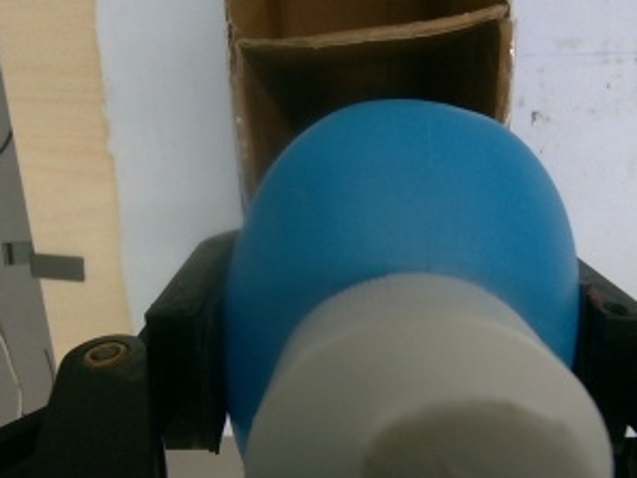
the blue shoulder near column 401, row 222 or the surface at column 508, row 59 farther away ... The surface at column 508, row 59.
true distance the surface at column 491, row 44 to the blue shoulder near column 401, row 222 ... 0.129m.
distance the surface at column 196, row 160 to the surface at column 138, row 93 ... 0.063m.
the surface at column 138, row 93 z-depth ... 0.345m.
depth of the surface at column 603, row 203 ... 0.336m.
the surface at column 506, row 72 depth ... 0.164m.
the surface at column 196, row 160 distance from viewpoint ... 0.355m.
